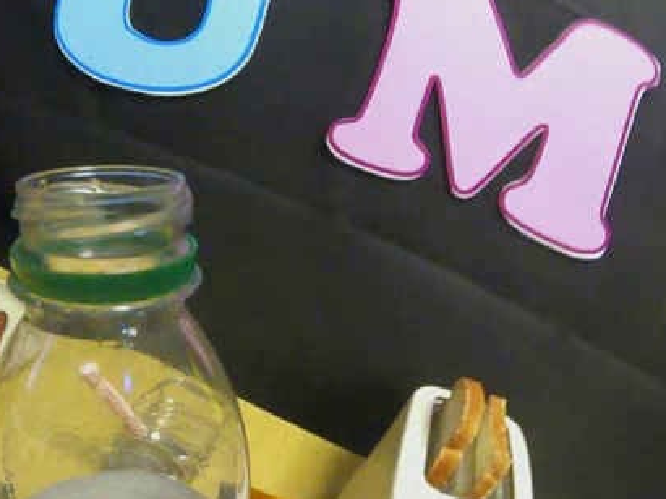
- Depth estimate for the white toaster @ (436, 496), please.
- 0.314m
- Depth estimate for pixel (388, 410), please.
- 0.654m
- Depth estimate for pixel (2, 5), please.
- 0.601m
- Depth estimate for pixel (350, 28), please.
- 0.570m
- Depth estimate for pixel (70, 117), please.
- 0.630m
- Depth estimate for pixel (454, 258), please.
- 0.611m
